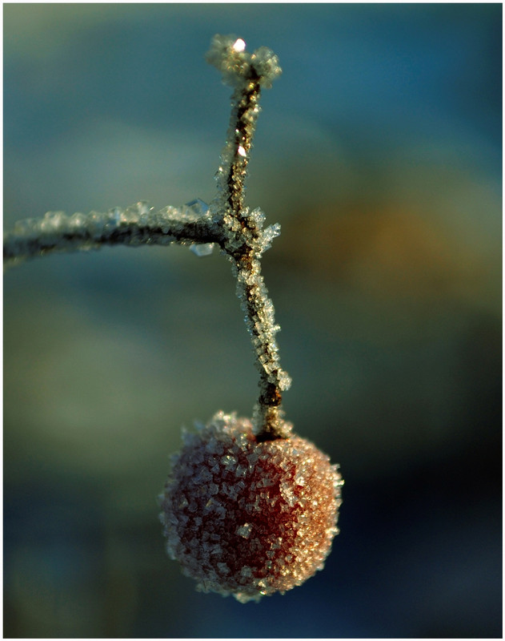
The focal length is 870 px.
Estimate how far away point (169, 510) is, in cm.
5.0
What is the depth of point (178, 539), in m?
0.05
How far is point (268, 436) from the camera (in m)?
0.05
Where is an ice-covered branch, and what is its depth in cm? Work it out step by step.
Position in the image: (249, 221)
Edge pixels: (233, 38), (265, 439)
Size in the image = √((265 - 233)² + (439 - 38)²) = 402 px
Actual size ≈ 2.1 cm
Distance = focal length · actual size / size in the image = 870 · 2.1 / 402 = 4.5 cm
